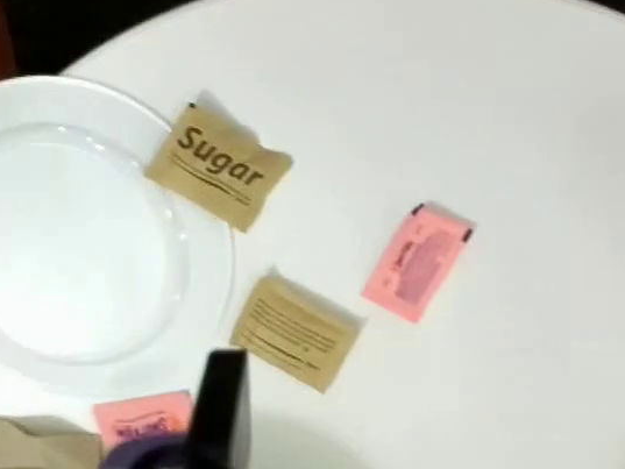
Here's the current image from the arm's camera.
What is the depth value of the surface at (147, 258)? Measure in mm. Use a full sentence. The depth of the surface at (147, 258) is 463 mm.
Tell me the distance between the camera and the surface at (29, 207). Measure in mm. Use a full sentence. The estimated depth of the surface at (29, 207) from the camera is 465 mm.
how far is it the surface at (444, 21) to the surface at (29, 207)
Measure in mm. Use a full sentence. The surface at (444, 21) and the surface at (29, 207) are 238 mm apart.
